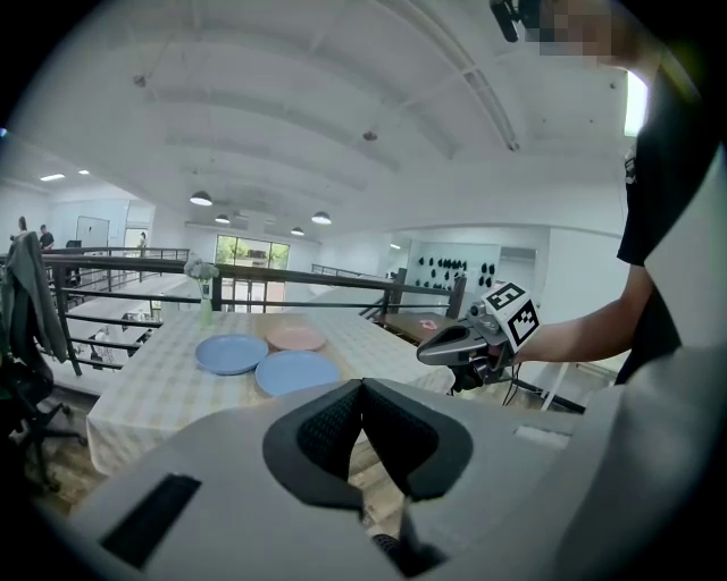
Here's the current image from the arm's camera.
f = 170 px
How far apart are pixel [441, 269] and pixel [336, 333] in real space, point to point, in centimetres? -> About 442.5 centimetres.
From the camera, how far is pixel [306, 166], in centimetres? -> About 326.2 centimetres.
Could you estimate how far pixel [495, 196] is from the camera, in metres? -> About 2.112 metres.
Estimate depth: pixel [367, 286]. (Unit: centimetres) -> About 148.0 centimetres.
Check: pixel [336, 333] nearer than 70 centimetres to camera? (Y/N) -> N.
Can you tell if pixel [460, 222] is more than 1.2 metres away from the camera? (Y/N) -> Y.
